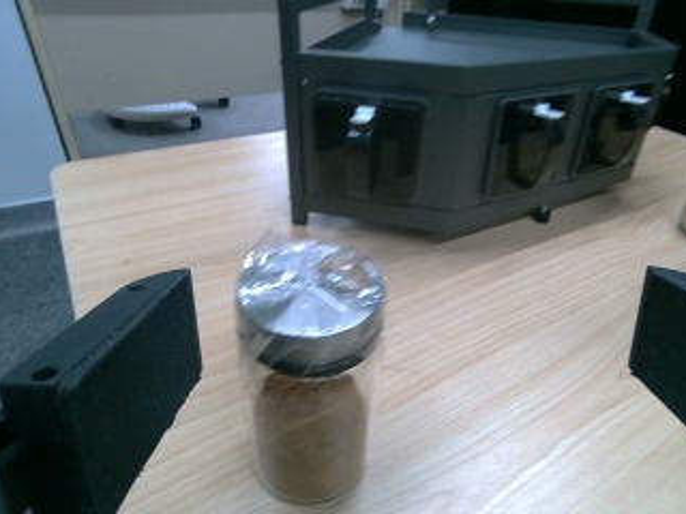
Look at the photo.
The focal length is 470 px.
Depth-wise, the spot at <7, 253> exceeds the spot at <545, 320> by 1068 mm.
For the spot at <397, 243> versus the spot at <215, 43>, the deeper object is the spot at <215, 43>.
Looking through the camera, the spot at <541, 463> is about 234 mm away.
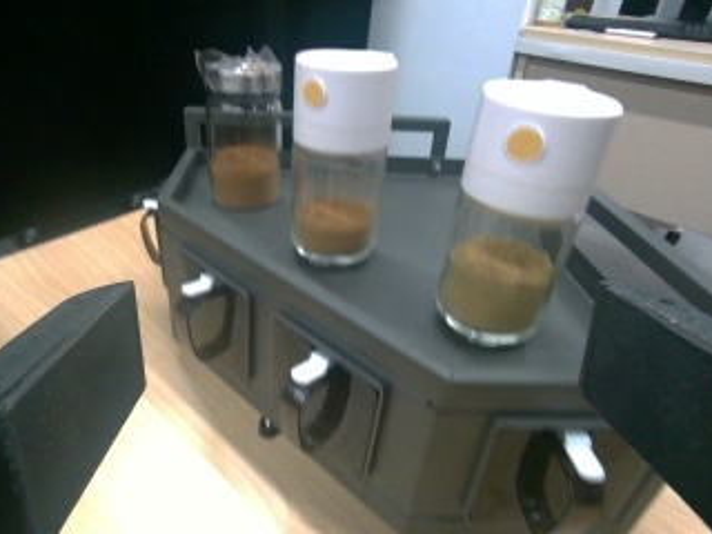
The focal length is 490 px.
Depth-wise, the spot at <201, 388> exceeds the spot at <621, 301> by 330 mm.
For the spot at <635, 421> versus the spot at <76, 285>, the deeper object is the spot at <76, 285>.
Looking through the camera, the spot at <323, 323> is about 279 mm away.
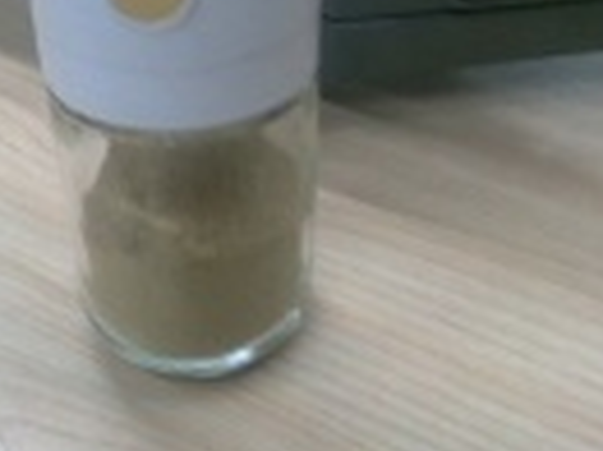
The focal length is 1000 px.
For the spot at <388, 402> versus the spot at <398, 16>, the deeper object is the spot at <398, 16>.
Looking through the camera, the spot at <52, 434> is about 252 mm away.
